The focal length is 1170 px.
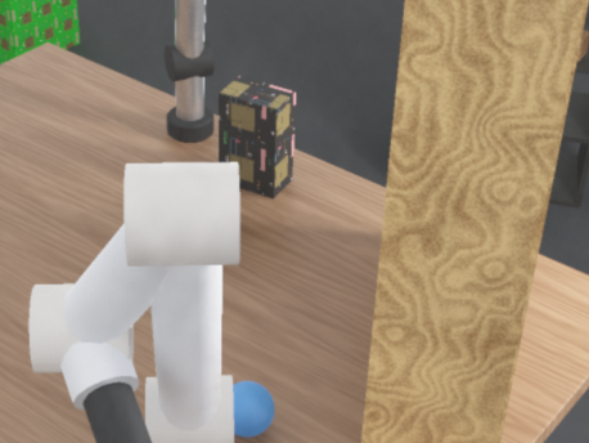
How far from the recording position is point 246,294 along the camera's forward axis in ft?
5.383

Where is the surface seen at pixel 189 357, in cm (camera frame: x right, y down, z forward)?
(-9.5, 12.3, 106.0)

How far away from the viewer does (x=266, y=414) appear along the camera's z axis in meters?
1.386

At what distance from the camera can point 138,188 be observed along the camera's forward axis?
90.4cm

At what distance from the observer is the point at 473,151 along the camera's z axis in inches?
44.20

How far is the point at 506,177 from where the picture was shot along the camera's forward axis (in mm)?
1132

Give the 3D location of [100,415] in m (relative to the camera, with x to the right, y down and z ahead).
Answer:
(-0.171, 0.171, 1.034)

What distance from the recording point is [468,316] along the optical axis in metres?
1.237

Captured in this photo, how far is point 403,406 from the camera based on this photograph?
4.353 ft

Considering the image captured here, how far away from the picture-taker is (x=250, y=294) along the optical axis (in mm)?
1641

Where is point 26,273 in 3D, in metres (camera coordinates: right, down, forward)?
(-0.380, 0.074, 1.661)

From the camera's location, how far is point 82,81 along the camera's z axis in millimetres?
2118

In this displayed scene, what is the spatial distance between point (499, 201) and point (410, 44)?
0.187 meters

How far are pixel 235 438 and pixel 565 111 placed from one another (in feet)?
1.922
